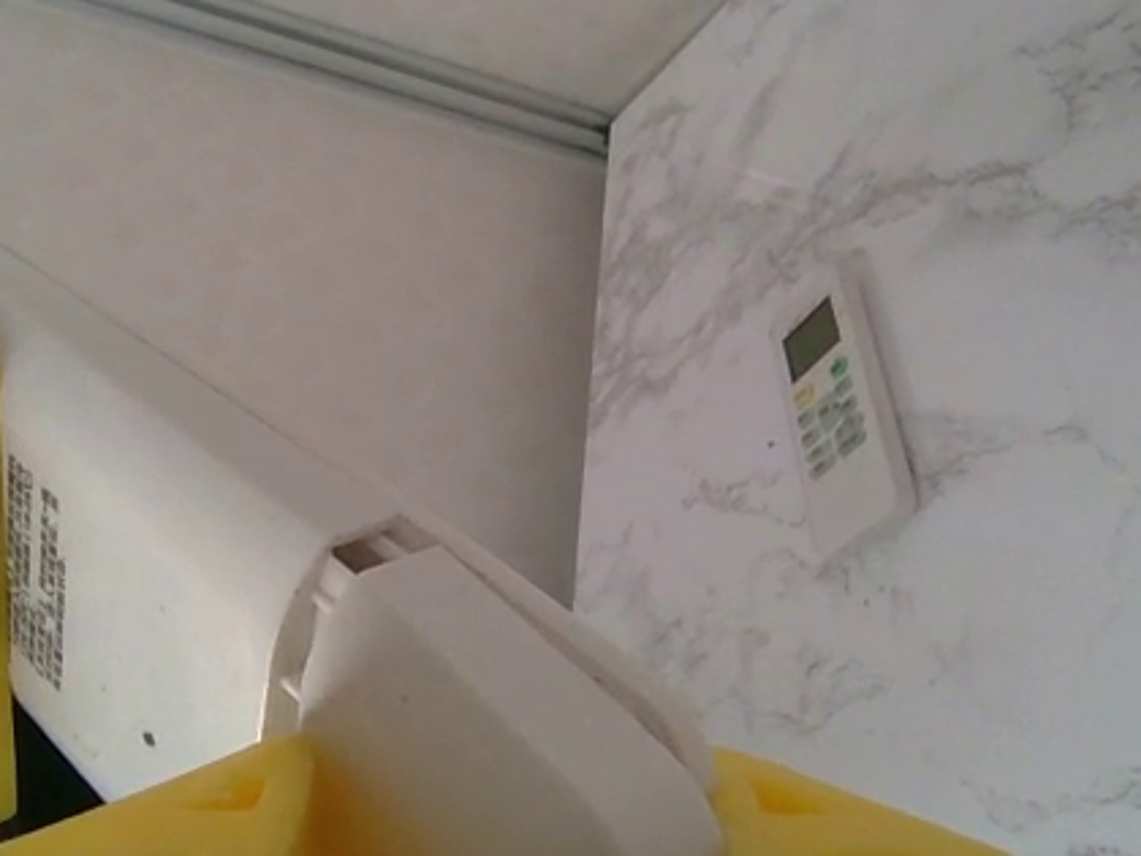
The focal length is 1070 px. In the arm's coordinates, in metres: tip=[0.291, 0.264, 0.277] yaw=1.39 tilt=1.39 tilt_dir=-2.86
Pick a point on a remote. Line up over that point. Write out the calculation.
Remote: pixel (196, 520)
Where the gripper would land: (503, 805)
Offset right in the picture ≈ -0.001 m
Offset up in the picture ≈ 0.023 m
Picture right, in the arm's axes = (cos(yaw), sin(yaw)) = (cos(1.39), sin(1.39)) = (0.180, 0.984)
Picture up, in the arm's axes = (-sin(yaw), cos(yaw)) = (-0.984, 0.180)
Move = offset right · picture right + offset up · picture up = -0.001 · (0.180, 0.984) + 0.023 · (-0.984, 0.180) = (-0.023, 0.003) m
New position = tip + move = (0.291, 0.264) + (-0.023, 0.003) = (0.268, 0.267) m
Length of the move = √((-0.023)² + 0.003²) = 0.023 m
Lined up before moving (within 0.02 m)? 0.023 ≥ 0.02, so no
